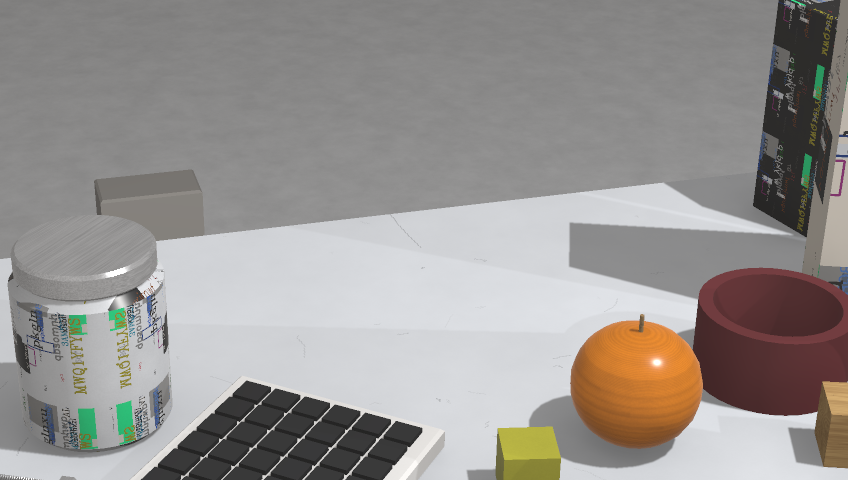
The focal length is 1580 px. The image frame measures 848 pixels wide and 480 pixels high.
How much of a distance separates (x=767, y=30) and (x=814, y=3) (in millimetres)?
2934

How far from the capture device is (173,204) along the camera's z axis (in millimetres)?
2509

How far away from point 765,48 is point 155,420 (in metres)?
3.144

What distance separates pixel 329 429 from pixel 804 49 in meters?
0.448

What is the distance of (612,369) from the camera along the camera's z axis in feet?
2.781

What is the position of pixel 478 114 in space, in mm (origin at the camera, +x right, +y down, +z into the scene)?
(118, -271, 3402)

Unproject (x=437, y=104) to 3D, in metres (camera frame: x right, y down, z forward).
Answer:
(0.030, -0.296, 3.449)

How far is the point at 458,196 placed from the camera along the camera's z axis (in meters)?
3.029

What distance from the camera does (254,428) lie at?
86.1 centimetres

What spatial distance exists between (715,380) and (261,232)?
13.88 inches

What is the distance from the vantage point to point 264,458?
0.836 m

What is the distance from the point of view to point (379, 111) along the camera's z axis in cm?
340.6

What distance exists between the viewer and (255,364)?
37.54 inches

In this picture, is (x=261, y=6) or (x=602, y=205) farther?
(x=261, y=6)

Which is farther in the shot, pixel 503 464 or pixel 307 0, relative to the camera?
pixel 307 0

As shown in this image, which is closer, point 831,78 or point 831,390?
point 831,390

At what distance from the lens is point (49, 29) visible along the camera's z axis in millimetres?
3838

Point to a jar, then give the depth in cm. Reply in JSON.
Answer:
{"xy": [90, 332], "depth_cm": 82.7}
